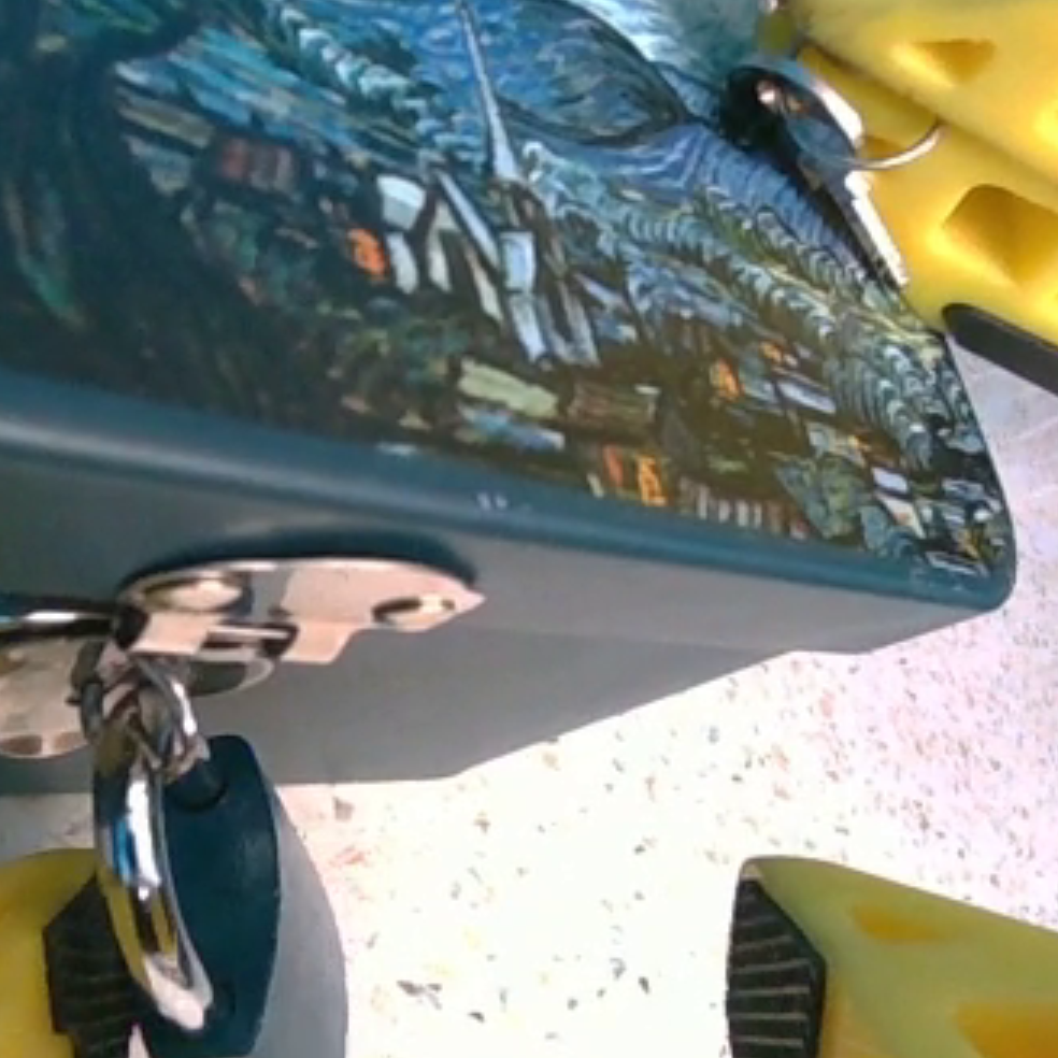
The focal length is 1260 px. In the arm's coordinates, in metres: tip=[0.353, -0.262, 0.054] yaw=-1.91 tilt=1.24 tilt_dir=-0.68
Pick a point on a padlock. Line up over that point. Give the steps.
Padlock: pixel (243, 946)
Spot straight below the gripper: (350, 943)
Gap right in the picture ≈ -0.014 m
Gap up in the picture ≈ -0.004 m
Picture right, in the arm's axes = (cos(yaw), sin(yaw)) = (cos(-1.91), sin(-1.91)) = (-0.333, -0.943)
Picture up, in the arm's axes = (-sin(yaw), cos(yaw)) = (0.943, -0.333)
Move = gap right × picture right + gap up × picture up = -0.014 × (-0.333, -0.943) + (-0.004) × (0.943, -0.333) = (0.001, 0.015) m
New position = tip + move = (0.353, -0.262) + (0.001, 0.015) = (0.354, -0.247) m
Distance to move = √(0.001² + 0.015²) = 0.015 m
Lined up before the move (within 0.02 m)? 0.015 < 0.02, so yes
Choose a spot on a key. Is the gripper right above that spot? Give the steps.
Key: pixel (798, 108)
Spot straight below the gripper: (350, 943)
Gap right in the picture ≈ 0.006 m
Gap up in the picture ≈ 0.062 m
Picture right, in the arm's axes = (cos(yaw), sin(yaw)) = (cos(-1.91), sin(-1.91)) = (-0.333, -0.943)
Picture up, in the arm's axes = (-sin(yaw), cos(yaw)) = (0.943, -0.333)
Move = gap right × picture right + gap up × picture up = 0.006 × (-0.333, -0.943) + 0.062 × (0.943, -0.333) = (0.056, -0.026) m
New position = tip + move = (0.353, -0.262) + (0.056, -0.026) = (0.409, -0.288) m
Distance to move = √(0.056² + (-0.026)²) = 0.062 m
Lined up (within 0.02 m)? 0.062 ≥ 0.02, so no
